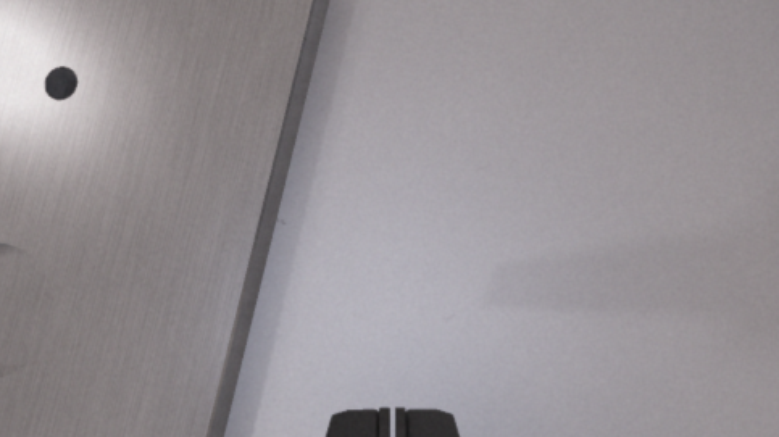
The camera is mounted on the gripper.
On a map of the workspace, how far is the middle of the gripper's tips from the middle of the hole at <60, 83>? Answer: 9.9 cm
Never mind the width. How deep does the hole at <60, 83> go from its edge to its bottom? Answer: 0.8 cm
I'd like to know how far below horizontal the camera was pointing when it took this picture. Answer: 79 deg
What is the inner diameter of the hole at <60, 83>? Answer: 0.8 cm
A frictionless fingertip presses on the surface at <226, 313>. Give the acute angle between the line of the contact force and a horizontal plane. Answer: 89 deg
